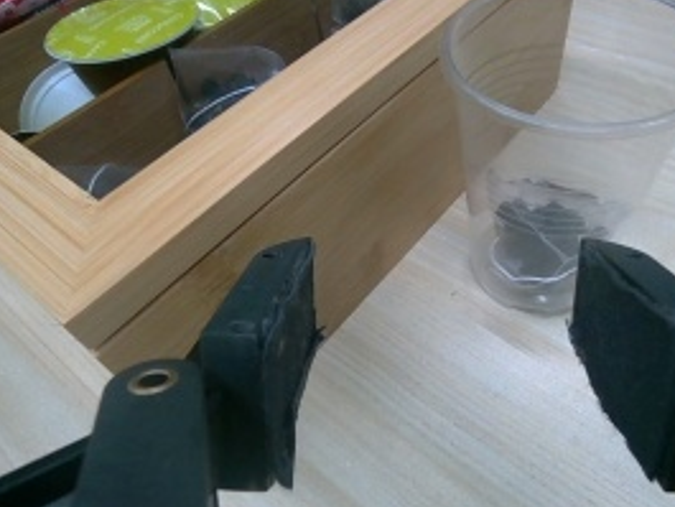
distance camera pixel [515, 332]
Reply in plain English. 19.1cm or so.
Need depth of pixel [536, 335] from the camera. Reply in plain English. Close to 18.9cm.
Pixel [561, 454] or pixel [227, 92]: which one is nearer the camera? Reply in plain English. Pixel [561, 454] is closer.
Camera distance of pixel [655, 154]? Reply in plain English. Somewhere near 12.4cm.
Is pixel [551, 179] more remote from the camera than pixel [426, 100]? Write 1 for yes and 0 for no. 0
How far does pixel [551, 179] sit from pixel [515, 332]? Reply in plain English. 7.6cm
